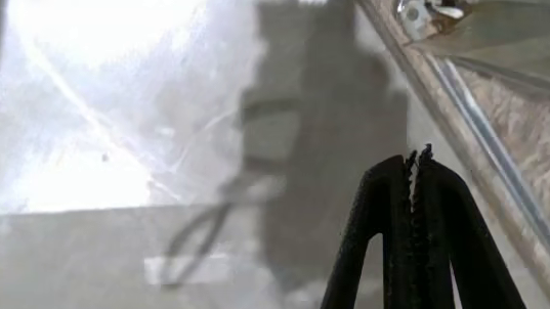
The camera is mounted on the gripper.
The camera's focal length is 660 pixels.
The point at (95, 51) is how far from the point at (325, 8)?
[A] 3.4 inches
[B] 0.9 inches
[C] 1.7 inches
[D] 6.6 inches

D

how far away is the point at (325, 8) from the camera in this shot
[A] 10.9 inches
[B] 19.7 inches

B

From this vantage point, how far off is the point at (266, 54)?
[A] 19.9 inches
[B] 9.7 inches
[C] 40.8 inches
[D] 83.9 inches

A

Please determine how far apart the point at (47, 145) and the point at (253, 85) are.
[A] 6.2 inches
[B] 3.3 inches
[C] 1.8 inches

A

